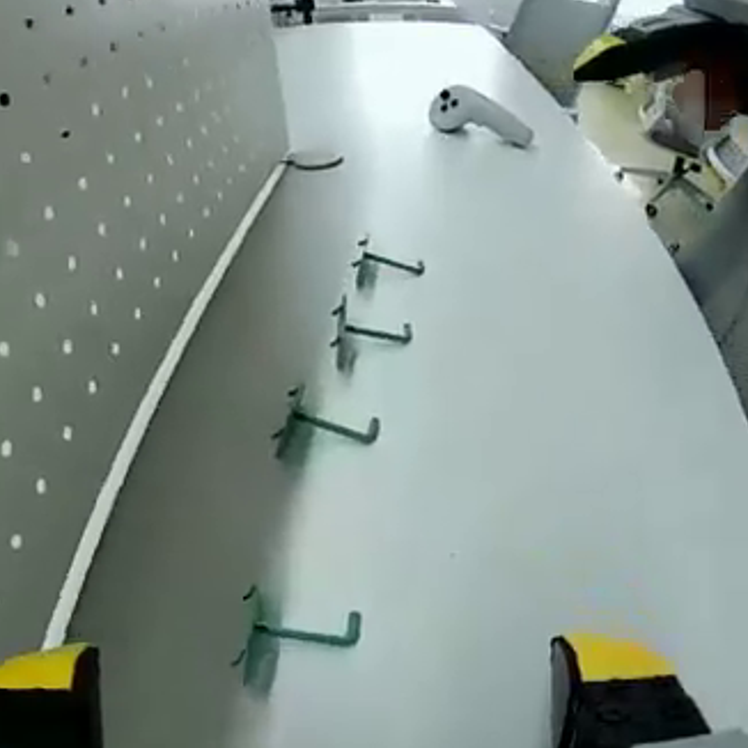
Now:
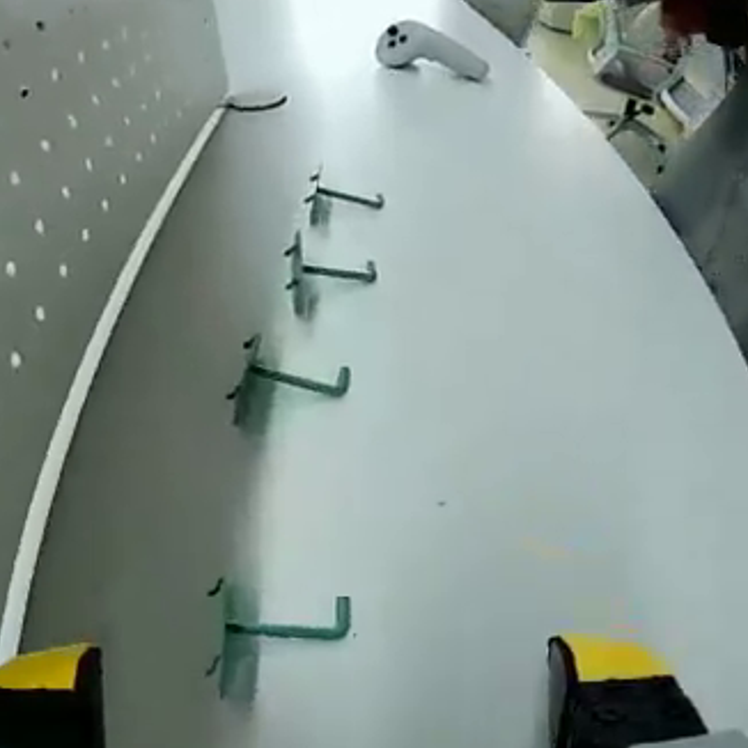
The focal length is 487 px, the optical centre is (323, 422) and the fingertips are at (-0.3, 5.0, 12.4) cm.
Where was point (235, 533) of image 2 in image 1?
[269, 550]
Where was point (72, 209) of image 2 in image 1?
[107, 247]
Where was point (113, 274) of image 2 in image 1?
[173, 322]
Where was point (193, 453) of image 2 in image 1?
[236, 484]
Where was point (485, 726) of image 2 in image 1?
[489, 738]
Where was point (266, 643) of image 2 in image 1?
[286, 644]
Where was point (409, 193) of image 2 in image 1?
[451, 256]
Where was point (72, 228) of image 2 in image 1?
[105, 265]
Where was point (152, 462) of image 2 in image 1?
[200, 487]
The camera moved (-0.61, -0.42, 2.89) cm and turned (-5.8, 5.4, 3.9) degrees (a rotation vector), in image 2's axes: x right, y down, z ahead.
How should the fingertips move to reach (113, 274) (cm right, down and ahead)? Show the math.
In image 1: (173, 322)
Lens distortion: too large to triangulate
Estimated depth ≈ 23.2 cm
Right of the camera ≈ -11.1 cm
Down from the camera ≈ -7.9 cm
From the fingertips = (right, down, depth) - fingertips = (-11.1, -7.9, 23.2) - (-0.3, 5.0, 12.4) = (-10.8, -12.9, 10.8) cm
Is that point where the fingertips would close? no
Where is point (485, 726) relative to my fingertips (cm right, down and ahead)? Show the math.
In image 1: (489, 738)
Lens distortion: large, but it has little effect on this depth
Corrected for the turn = (489, 738) rotated by (5.8, -5.4, -3.9) degrees = (449, 655)
Disparity in y = 655 - 726 = -71 px
Pixels from centre = 655 - 422 = 233 px
Depth = (focal length × move down - pixels from centre × move ahead) / disparity = (487 × (-0.42) - 233 × 2.89) / (-71) = (-204.54 - 673.37) / (-71) = -877.91 / (-71) = 12.4 cm
Right of the camera ≈ 5.1 cm
Down from the camera ≈ 9.5 cm
From the fingertips = (right, down, depth) - fingertips = (5.1, 9.5, 12.4) - (-0.3, 5.0, 12.4) = (5.4, 4.5, 0.0) cm
Is that point where the fingertips would close? no
